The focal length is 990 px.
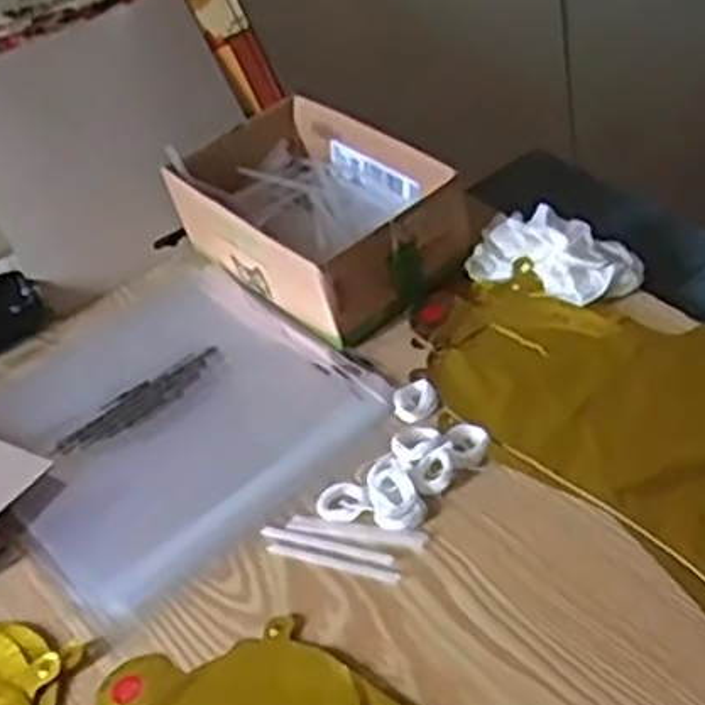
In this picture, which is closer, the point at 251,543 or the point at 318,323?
the point at 251,543

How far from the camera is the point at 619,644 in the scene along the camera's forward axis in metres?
0.47

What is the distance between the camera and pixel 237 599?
0.55m

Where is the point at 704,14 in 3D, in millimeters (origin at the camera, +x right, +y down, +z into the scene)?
(486, -468, 1339)

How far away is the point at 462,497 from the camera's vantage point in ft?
1.83

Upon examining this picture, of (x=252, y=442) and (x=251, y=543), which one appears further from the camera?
(x=252, y=442)

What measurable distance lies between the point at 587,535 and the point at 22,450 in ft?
1.17

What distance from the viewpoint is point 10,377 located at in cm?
72.8

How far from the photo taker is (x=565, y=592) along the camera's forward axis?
498 mm

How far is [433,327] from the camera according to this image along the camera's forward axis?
26.39 inches

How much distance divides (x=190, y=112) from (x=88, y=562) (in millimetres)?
370

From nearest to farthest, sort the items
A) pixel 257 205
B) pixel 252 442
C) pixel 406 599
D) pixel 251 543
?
pixel 406 599 → pixel 251 543 → pixel 252 442 → pixel 257 205

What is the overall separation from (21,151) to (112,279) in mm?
103

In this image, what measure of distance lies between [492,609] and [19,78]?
0.50m

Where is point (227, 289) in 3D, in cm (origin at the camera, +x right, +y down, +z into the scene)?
(-8.5, -4.3, 74.9)

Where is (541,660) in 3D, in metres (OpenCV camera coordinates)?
(0.093, 0.154, 0.473)

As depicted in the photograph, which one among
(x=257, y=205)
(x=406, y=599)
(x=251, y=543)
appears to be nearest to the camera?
(x=406, y=599)

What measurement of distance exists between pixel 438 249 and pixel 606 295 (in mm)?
121

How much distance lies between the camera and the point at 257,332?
707 millimetres

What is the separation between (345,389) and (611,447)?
0.18 m

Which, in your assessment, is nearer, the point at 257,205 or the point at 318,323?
the point at 318,323

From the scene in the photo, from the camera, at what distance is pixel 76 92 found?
774 millimetres

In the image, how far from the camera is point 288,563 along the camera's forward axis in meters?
0.55
